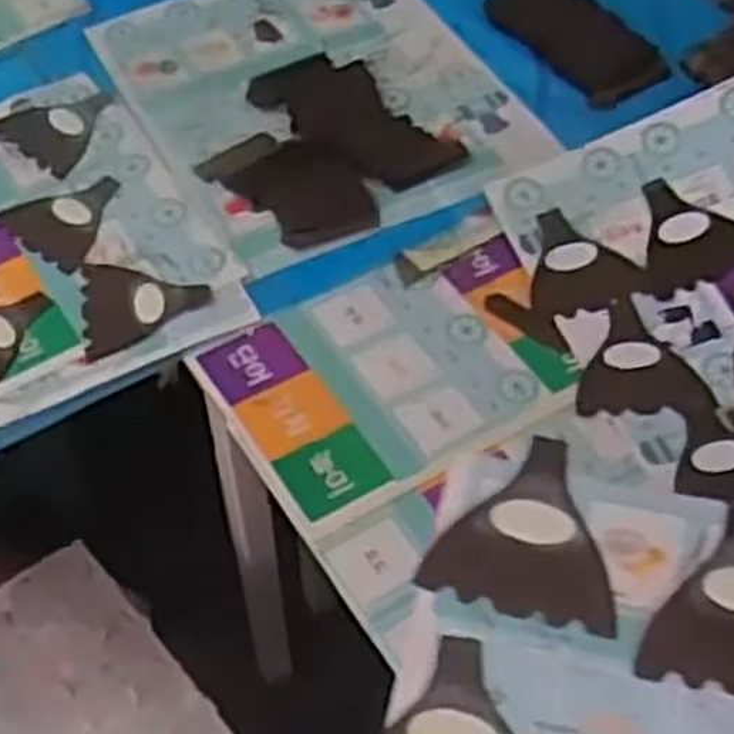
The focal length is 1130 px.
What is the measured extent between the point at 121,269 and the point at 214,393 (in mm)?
172

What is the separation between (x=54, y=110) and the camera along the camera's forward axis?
1.211m

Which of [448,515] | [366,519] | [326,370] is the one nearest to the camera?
[448,515]

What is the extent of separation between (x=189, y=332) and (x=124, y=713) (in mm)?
393

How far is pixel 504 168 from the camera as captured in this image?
3.704ft

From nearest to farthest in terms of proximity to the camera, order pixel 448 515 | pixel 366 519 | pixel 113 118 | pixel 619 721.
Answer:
pixel 619 721 → pixel 448 515 → pixel 366 519 → pixel 113 118

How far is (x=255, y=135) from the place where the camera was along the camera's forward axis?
1.173m

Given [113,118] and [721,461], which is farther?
[113,118]

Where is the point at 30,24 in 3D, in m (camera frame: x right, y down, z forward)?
(-0.387, -0.392, 1.302)

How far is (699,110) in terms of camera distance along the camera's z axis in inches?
43.00

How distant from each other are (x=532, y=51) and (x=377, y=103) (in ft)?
0.602

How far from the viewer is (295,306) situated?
1053mm

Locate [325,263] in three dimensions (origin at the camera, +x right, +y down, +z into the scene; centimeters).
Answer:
(-4.1, -9.7, 107.8)

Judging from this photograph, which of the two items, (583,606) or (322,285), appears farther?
(322,285)

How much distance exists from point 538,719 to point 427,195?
60.9 centimetres

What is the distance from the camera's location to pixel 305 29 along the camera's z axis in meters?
1.276

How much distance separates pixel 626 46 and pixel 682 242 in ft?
0.843

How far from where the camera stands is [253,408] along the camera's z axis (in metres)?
0.985

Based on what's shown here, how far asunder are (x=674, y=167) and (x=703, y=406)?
245 mm

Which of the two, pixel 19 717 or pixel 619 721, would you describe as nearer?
pixel 619 721

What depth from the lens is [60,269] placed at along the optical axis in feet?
3.545

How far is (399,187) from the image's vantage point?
1125mm

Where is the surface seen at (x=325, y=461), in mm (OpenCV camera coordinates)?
(-36, 80, 951)
